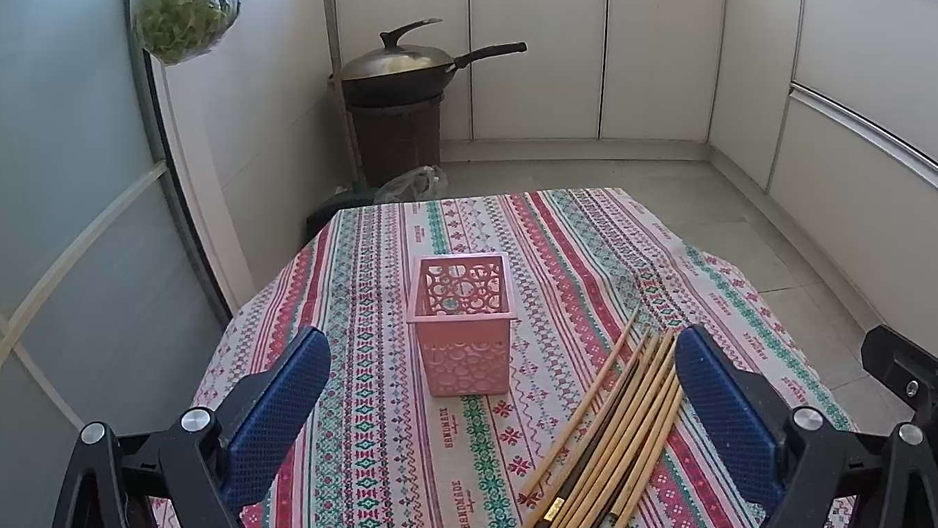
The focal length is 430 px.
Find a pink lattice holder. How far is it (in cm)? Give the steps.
Pixel: (456, 317)
Edge pixels: (413, 327), (511, 322)
Apparent size = √((511 − 413)² + (327 − 322)²) = 98 px
Physical size ≈ 7.0 cm
Depth = focal length × physical size / apparent size = 430 × 7.0 / 98 = 30.7 cm
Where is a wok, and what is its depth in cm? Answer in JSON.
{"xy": [395, 74], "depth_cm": 89.0}
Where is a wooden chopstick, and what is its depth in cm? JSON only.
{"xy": [533, 479], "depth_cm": 26.7}
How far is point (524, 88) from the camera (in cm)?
124.7
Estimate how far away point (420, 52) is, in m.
0.979
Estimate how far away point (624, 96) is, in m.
1.271
